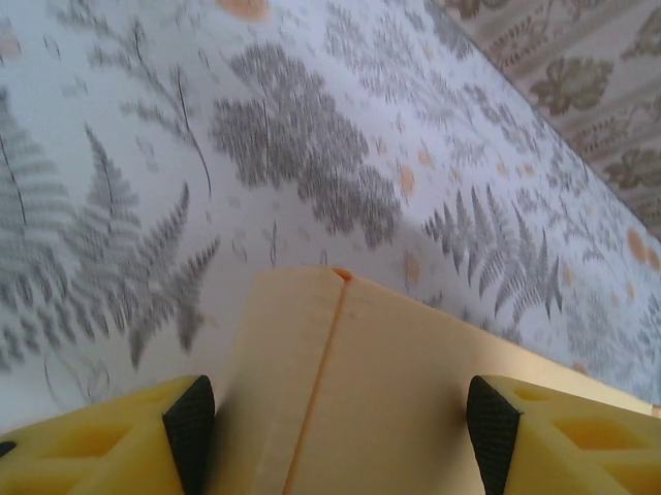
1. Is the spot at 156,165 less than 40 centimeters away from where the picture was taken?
Yes.
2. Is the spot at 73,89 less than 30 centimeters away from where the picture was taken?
Yes.
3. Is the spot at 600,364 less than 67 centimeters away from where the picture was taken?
Yes.
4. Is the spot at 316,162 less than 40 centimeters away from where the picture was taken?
Yes.
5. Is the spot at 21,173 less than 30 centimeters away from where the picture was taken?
Yes.
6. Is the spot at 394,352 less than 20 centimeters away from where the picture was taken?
Yes.
